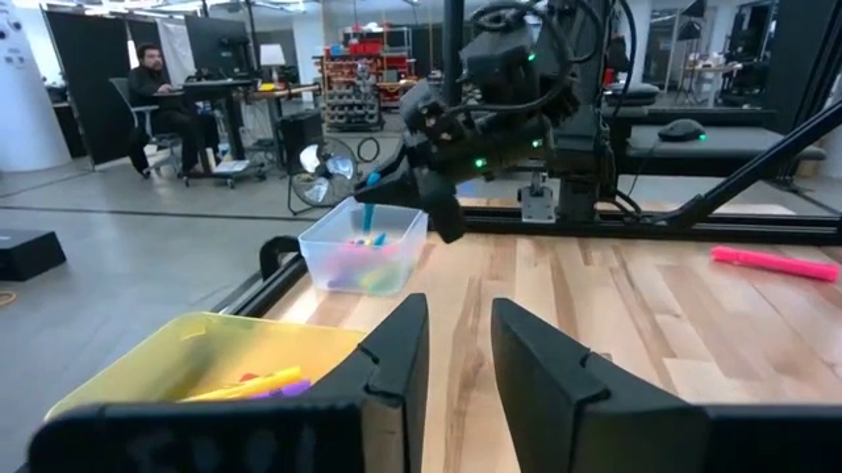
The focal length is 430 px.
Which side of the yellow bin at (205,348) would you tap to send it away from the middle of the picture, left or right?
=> Right
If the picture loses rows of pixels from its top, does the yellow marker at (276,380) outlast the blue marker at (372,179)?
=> Yes
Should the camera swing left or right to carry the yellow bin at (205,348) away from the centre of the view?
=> Right
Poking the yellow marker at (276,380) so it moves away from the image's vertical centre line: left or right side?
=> Right
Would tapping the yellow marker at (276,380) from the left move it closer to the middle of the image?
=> Yes
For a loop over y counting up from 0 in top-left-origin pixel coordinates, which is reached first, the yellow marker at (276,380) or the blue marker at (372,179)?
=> The blue marker
